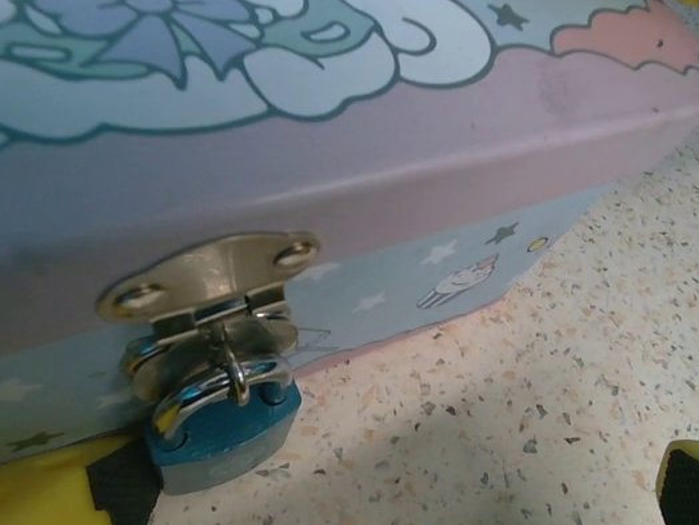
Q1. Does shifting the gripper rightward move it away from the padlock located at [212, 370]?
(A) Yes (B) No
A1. A

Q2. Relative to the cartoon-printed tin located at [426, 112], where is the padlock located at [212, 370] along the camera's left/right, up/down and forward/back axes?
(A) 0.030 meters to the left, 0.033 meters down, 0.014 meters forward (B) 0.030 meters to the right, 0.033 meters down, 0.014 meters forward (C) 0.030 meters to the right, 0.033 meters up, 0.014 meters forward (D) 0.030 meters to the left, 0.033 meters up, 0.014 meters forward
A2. A

